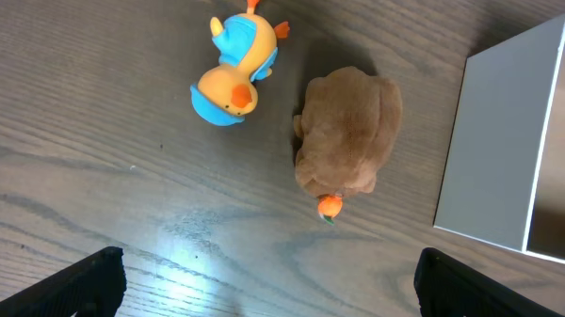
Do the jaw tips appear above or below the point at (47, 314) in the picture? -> Above.
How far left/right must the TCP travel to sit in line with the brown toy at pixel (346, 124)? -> 2.3 inches right.
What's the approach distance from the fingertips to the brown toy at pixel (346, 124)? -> About 5.6 inches.
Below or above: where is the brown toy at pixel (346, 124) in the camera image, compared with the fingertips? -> Above.
